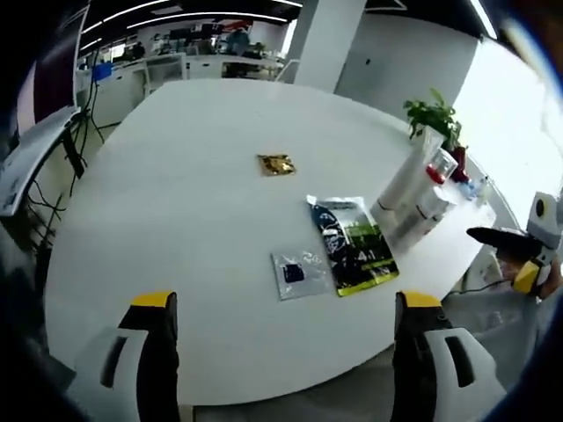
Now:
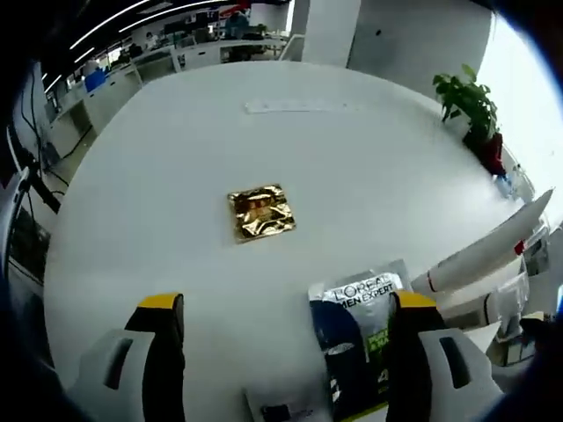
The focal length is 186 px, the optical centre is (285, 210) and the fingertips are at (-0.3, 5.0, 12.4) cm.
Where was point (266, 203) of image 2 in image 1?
[280, 161]
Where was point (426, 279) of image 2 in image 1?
[377, 202]
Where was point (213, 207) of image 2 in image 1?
[248, 160]
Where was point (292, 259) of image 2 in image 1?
[296, 186]
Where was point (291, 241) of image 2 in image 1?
[295, 178]
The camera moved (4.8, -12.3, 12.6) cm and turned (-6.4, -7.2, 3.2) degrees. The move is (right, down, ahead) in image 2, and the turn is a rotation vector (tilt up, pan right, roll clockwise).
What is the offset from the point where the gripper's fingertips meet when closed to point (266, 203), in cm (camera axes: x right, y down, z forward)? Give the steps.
Match in image 1: (280, 161)
Lens distortion: small
Without the rotation = (280, 161) rotated by (6.4, 7.2, -3.2) degrees = (300, 137)
Shift in y = 137 − 203 = -66 px
Pixels from centre = 137 − 210 = -73 px
Depth = (focal length × move down − pixels from centre × move ahead) / shift = (186 × (-12.3) − (-73) × 12.6) / (-66) = (-2287.8 − (-919.8)) / (-66) = -1368 / (-66) = 20.7 cm
Right of the camera = (x − centre x) × depth / focal length = (266 − 285) × 20.7 / 186 = -2.1 cm
Down from the camera = (y − centre y) × depth / focal length = (203 − 210) × 20.7 / 186 = -0.8 cm
From the fingertips = (right, down, depth) − fingertips = (-2.1, -0.8, 20.7) − (-0.3, 5.0, 12.4) = (-1.8, -5.8, 8.3) cm
Between the fingers? no
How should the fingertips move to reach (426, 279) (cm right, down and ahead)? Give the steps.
Match in image 1: (377, 202)
Lens distortion: too large to triangulate
Depth by eye ≈ 13.7 cm
Right of the camera ≈ 14.2 cm
Down from the camera ≈ 6.9 cm
From the fingertips = (right, down, depth) − fingertips = (14.2, 6.9, 13.7) − (-0.3, 5.0, 12.4) = (14.5, 1.9, 1.3) cm
Between the fingers? no
